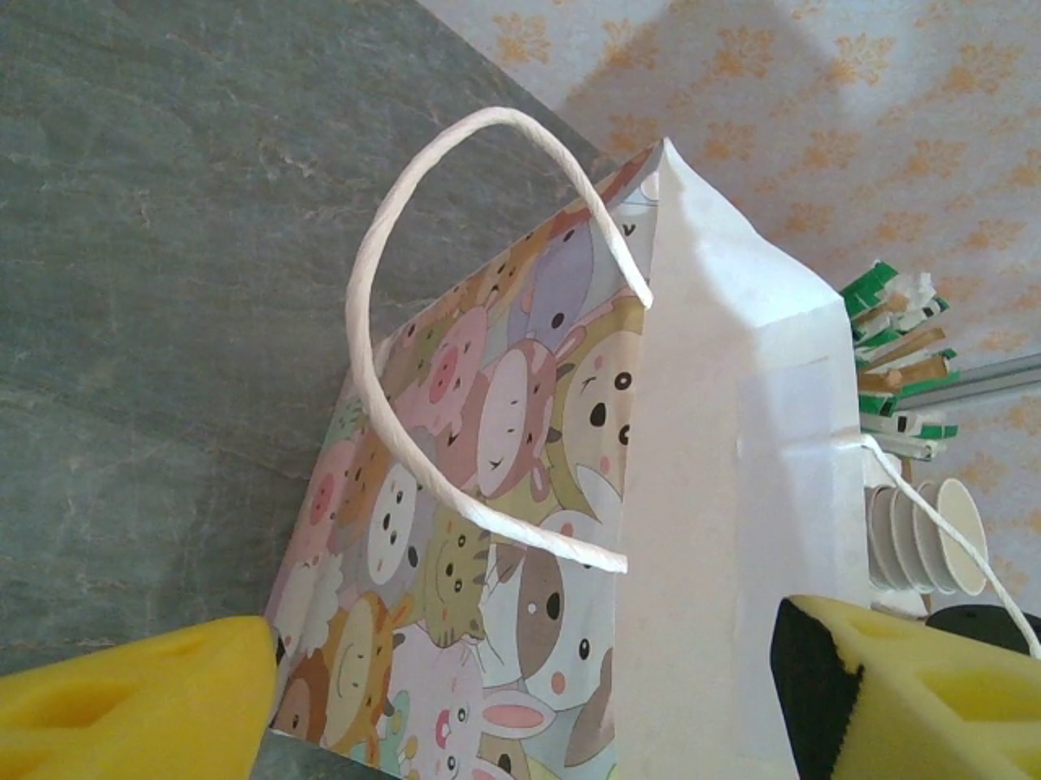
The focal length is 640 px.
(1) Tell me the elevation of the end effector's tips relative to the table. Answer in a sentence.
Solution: The drop is 29.7 cm.
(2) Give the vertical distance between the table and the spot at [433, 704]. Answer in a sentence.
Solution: Its height is 19.4 cm.
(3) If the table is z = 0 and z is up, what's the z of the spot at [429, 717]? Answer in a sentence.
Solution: Its height is 19.3 cm.
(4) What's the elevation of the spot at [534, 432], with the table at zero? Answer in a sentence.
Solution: It's 22.7 cm up.
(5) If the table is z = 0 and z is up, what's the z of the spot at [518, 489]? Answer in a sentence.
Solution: It's 22.4 cm up.
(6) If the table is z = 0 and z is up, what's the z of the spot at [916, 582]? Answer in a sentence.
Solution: It's 16.2 cm up.
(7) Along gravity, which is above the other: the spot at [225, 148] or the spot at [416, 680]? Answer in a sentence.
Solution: It's the spot at [416, 680].
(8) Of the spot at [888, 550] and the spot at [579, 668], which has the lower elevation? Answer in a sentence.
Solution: The spot at [888, 550] is lower.
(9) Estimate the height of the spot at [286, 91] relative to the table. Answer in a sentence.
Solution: It's 0.0 cm up.
